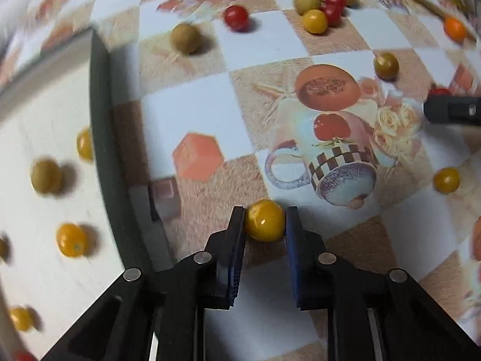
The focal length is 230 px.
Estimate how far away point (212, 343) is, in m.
0.101
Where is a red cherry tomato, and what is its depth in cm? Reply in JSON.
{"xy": [235, 16], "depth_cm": 15.7}
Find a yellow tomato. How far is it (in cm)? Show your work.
Location: (264, 225)
Opposite edges: (265, 199), (265, 241)
Apparent size = 241 - 199 = 42 px
Physical size ≈ 2.1 cm
Depth = focal length × physical size / apparent size = 230 × 2.1 / 42 = 11.5 cm
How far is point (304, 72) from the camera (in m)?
0.165
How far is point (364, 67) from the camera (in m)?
0.174
